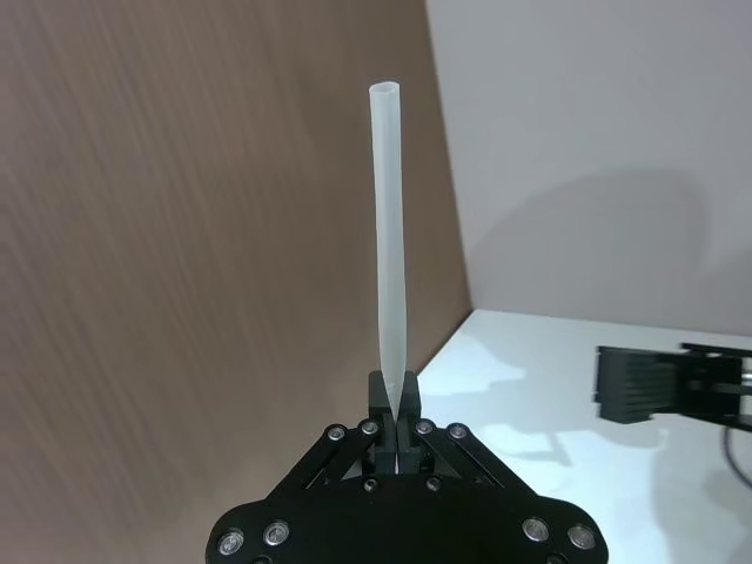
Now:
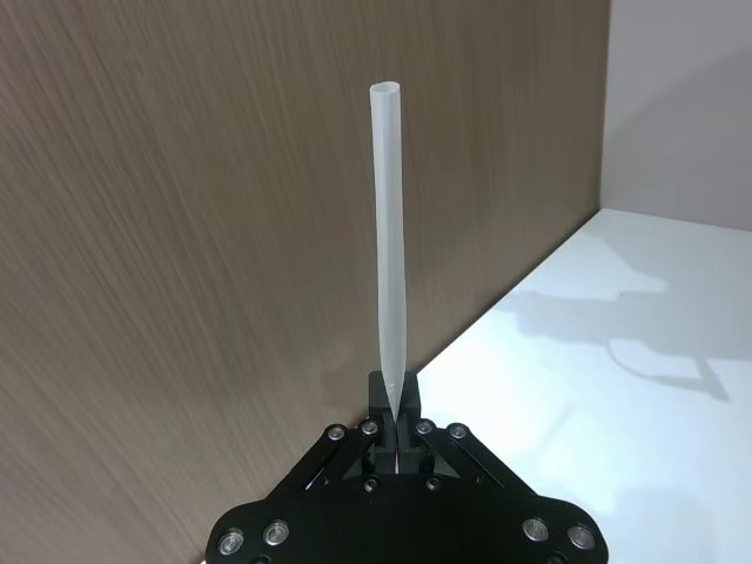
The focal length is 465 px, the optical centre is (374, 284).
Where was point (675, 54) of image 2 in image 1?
[504, 193]
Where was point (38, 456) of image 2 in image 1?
out of view
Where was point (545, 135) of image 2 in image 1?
[416, 260]
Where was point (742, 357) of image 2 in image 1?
[581, 427]
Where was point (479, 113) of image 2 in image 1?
[356, 252]
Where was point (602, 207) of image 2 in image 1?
[475, 308]
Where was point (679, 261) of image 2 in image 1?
[536, 350]
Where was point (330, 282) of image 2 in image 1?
[239, 408]
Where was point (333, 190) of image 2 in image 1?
[236, 332]
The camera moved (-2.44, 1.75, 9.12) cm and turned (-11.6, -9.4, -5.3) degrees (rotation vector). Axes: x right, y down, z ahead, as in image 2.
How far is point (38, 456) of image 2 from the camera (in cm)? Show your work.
Match in image 1: out of view, so can't triangulate
Depth by eye ~ 25.5 cm
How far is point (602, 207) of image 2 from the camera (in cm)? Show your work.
Match in image 1: (475, 308)
Lens distortion: small
Without the rotation = (475, 308) rotated by (11.6, 9.4, 5.3) degrees = (562, 226)
Shift in x = 562 - 602 = -40 px
Pixels from centre = 562 - 374 = 188 px
Depth = (focal length * move right - pixels from centre * move ahead) / shift = (465 * (-2.44) - 188 * 9.12) / (-40) = (-1134.6 - 1714.56) / (-40) = -2849.16 / (-40) = 71.2 cm
